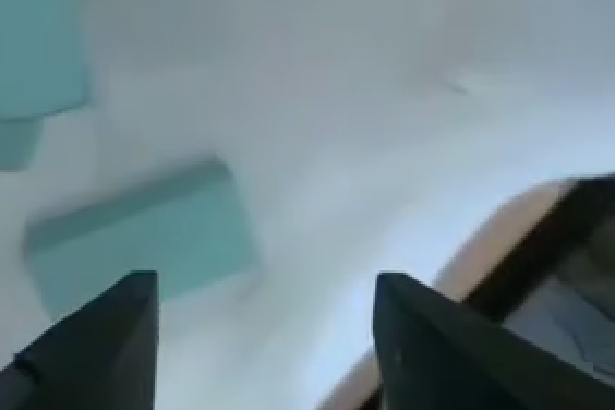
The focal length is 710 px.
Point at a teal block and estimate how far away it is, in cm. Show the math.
Pixel: (169, 230)
Opposite edges: (37, 285), (242, 210)
Apparent size = sqrt((242 - 37)**2 + (285 - 210)**2) = 218 px
Actual size ~ 6.3 cm
Depth = focal length * actual size / apparent size = 710 * 6.3 / 218 = 20.5 cm
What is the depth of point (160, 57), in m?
0.193
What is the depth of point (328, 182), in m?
0.215
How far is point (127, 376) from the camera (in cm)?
7.7
